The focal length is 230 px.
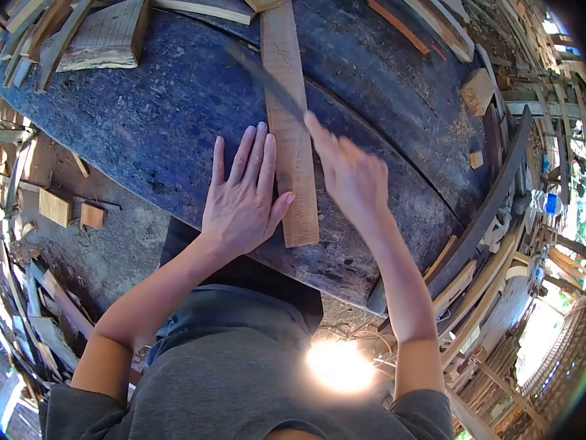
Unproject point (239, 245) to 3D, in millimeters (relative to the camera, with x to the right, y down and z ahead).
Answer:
(-66, 31, 272)

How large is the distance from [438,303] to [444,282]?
0.153 ft

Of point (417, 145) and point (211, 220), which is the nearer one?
point (211, 220)

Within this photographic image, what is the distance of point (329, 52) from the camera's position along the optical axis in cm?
26.9

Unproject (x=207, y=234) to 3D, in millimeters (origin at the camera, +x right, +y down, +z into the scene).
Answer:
(-107, 19, 268)

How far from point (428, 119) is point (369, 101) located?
141 mm

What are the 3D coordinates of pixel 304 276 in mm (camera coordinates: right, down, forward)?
(18, 89, 351)

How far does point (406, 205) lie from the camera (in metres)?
0.366

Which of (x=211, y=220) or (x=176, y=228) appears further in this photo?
(x=176, y=228)

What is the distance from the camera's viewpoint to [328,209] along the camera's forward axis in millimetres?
332

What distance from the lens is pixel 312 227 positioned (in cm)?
31.8

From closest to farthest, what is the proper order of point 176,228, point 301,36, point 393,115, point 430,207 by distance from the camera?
point 301,36, point 393,115, point 430,207, point 176,228

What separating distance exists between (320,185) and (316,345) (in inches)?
52.03

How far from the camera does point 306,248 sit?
34.0cm

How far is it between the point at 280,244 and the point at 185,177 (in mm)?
164

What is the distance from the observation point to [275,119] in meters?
0.268

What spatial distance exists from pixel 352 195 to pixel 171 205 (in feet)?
0.776

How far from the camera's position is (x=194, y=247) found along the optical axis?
26.3 centimetres

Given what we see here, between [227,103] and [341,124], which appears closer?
[227,103]

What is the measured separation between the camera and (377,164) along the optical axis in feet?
0.877

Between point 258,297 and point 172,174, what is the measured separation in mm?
230

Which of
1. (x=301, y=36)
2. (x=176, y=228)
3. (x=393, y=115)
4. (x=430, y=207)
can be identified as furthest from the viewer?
(x=176, y=228)

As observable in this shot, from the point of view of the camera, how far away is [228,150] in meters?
0.276
